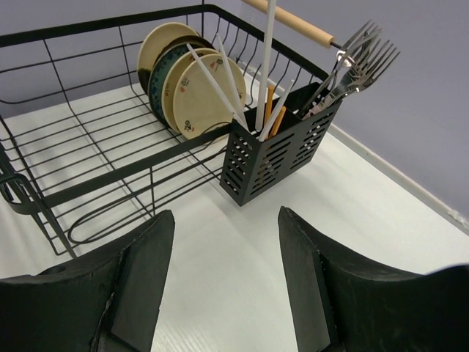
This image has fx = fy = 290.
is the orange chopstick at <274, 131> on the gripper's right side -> yes
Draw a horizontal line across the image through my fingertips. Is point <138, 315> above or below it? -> below
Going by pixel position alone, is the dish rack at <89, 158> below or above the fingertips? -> above
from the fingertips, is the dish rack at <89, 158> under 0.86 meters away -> yes
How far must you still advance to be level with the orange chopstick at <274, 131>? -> approx. 157 millimeters
